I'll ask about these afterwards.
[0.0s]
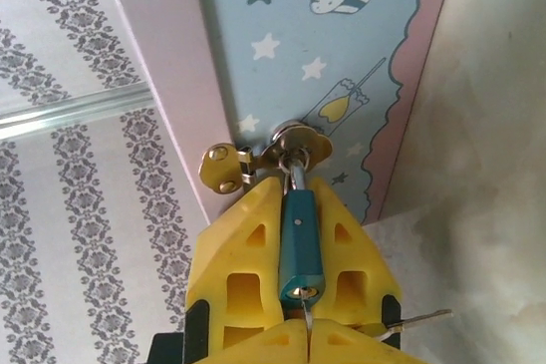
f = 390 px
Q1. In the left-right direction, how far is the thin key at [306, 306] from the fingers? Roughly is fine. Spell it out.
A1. left by one millimetre

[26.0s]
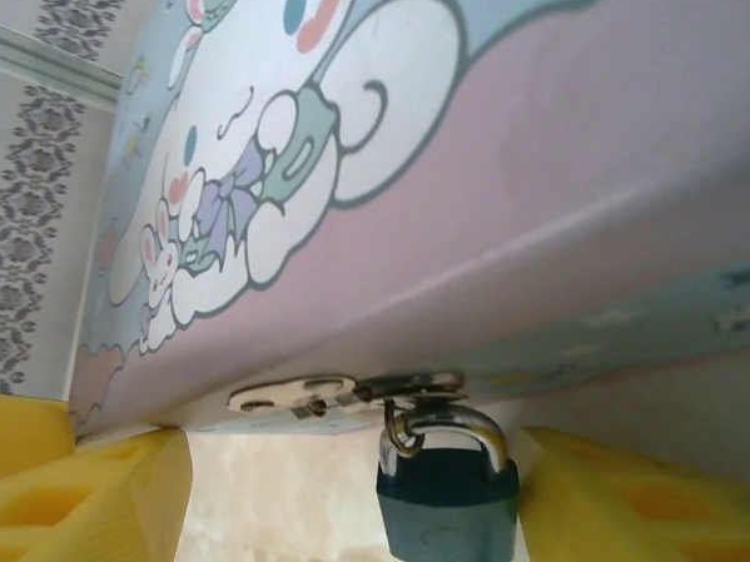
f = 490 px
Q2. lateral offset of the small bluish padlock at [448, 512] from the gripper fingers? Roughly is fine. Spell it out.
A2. right by sixteen millimetres

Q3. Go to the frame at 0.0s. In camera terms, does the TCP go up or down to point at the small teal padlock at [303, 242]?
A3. up

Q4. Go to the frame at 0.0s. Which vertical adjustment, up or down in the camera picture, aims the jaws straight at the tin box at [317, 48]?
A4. up

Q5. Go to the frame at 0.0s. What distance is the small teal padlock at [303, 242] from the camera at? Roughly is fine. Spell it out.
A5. ninety-five millimetres

